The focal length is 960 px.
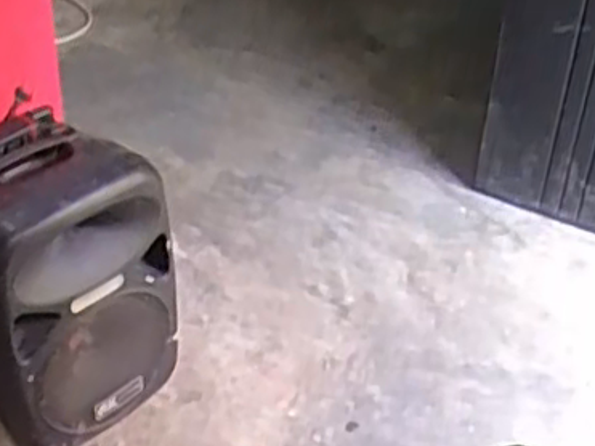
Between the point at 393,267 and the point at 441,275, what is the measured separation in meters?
0.109

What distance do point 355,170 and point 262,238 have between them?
0.302 meters

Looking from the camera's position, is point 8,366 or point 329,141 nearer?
point 8,366

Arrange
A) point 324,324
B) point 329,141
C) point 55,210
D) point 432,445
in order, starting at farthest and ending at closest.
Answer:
point 329,141, point 324,324, point 432,445, point 55,210

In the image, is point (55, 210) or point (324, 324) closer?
point (55, 210)

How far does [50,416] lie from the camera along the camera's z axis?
1403mm

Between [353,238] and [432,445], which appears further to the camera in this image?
[353,238]

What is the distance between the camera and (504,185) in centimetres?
201.6

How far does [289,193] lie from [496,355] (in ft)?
1.744

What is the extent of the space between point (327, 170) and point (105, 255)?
0.745 m

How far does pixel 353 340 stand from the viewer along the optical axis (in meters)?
1.707

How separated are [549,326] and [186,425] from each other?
2.294ft

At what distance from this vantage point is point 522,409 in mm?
1656

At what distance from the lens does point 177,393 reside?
5.257 ft

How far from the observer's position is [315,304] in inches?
69.75

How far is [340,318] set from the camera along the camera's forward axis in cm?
172.4

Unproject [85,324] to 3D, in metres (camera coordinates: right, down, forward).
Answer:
(-0.302, 0.145, 1.368)

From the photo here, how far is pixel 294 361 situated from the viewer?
169.0 cm

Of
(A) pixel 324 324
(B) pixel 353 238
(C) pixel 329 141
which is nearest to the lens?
(A) pixel 324 324

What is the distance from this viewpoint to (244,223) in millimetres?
1857

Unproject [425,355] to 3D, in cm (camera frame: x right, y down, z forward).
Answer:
(23.1, 23.8, 173.7)

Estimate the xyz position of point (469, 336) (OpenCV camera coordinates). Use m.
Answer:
(0.313, 0.206, 1.763)

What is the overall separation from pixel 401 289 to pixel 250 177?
390mm
